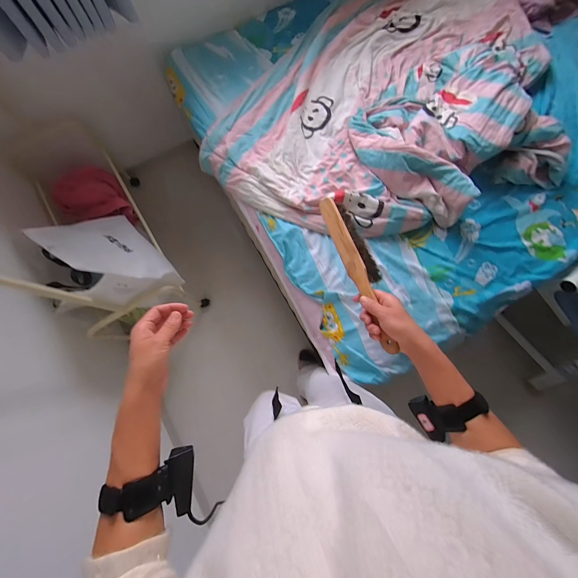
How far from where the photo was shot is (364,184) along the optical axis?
96.5cm

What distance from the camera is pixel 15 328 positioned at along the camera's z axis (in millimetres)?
549

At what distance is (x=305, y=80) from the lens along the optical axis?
41.78 inches

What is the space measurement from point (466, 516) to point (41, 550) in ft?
2.235

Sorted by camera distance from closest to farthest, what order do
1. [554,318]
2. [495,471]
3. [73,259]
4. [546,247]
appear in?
[495,471]
[73,259]
[546,247]
[554,318]

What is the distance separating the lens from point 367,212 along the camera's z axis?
916 millimetres

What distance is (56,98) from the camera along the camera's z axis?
107.3 cm

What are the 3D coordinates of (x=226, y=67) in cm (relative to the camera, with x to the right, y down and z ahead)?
(-24.4, -86.8, 109.3)

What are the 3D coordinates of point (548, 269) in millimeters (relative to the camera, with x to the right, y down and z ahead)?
(876, -68, 944)

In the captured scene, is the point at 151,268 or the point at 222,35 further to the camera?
the point at 222,35

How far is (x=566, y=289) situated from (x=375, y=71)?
3.427 ft

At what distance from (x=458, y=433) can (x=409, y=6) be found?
5.198 ft

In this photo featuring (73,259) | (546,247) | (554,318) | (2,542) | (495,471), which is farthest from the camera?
(554,318)

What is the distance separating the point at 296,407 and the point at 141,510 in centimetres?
51.9

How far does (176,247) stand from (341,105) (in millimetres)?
1026

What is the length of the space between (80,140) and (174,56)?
1.763 feet

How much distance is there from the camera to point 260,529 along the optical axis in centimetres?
22.6

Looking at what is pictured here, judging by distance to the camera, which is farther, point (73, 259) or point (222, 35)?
point (222, 35)

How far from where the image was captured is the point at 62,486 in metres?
0.542

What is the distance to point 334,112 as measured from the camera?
104.4 centimetres

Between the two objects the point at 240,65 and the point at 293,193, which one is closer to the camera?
the point at 293,193

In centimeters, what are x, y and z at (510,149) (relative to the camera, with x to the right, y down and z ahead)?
(76.3, -48.1, 96.1)

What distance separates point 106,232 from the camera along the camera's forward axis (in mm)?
1019
